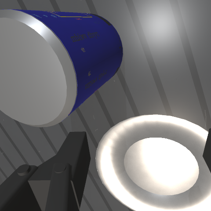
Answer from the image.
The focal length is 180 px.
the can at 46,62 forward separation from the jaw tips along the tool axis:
2 cm.
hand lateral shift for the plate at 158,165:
Right: 3 cm.
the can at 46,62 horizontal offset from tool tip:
Left: 6 cm.
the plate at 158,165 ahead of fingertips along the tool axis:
9 cm.
